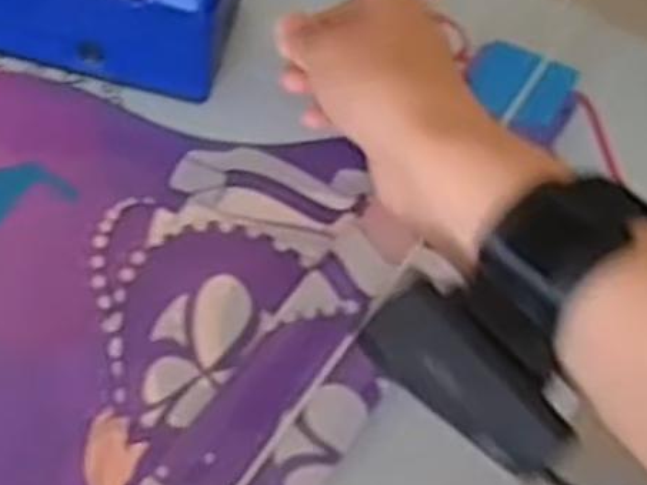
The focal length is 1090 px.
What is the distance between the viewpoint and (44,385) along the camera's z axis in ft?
1.467

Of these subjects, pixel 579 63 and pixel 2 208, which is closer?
pixel 2 208

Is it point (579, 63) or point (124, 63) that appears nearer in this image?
point (124, 63)

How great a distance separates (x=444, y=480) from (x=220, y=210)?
0.476 ft

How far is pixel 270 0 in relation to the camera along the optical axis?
56.0 centimetres

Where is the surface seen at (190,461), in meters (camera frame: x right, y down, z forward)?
(-0.053, 0.087, 0.443)

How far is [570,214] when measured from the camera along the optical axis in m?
0.357

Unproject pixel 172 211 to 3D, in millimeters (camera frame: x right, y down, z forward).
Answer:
(-68, -14, 493)

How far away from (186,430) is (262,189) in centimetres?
11.8

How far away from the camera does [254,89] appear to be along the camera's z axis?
1.725 feet

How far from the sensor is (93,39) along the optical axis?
489 mm

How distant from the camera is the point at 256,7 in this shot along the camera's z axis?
1.831ft

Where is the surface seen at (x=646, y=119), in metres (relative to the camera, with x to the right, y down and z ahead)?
(0.139, -0.057, 0.545)

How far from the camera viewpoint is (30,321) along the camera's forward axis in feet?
1.502

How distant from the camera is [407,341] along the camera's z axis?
38.0 centimetres

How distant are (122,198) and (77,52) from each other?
7.3 cm

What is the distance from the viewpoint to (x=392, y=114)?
403 millimetres

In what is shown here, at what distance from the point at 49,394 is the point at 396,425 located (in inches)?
5.43

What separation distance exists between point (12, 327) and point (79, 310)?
1.17 inches
